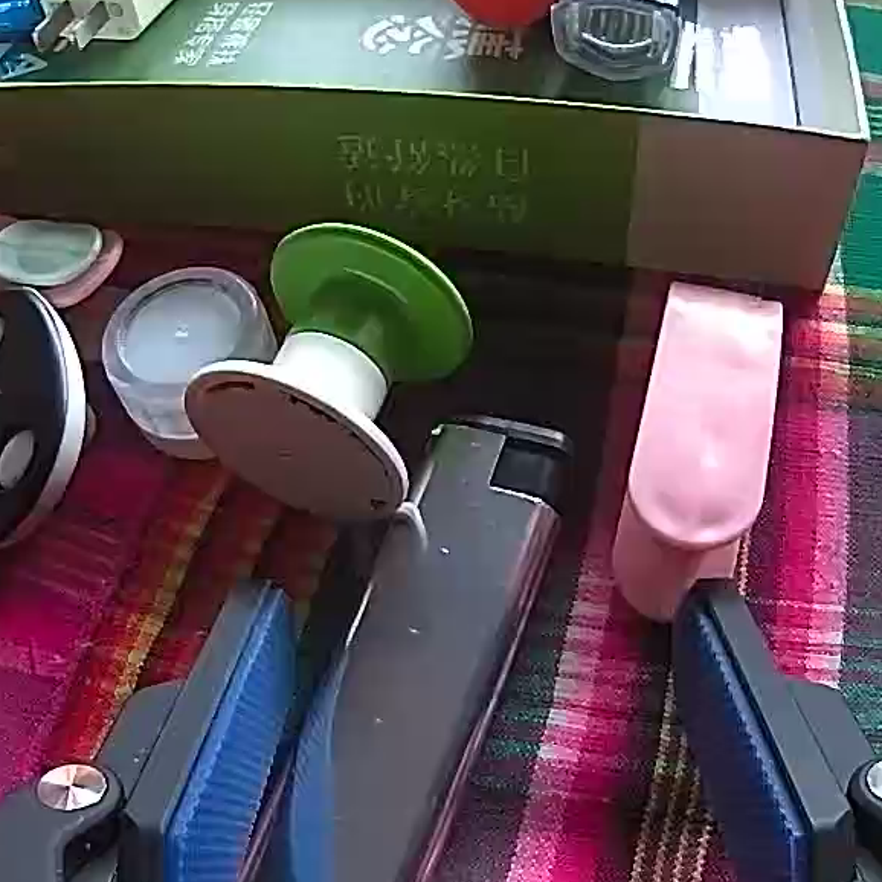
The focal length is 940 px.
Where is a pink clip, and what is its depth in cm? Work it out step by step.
Pixel: (696, 484)
Edge pixels: (634, 443), (766, 471)
Apparent span = sqrt((766 - 634)^2 + (471 - 443)^2) = 135 px
Actual span ≈ 1.7 cm
Depth = focal length * actual span / apparent span = 940 * 1.7 / 135 = 11.8 cm
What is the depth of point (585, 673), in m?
0.122
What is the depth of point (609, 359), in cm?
15.6
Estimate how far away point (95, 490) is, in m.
0.144
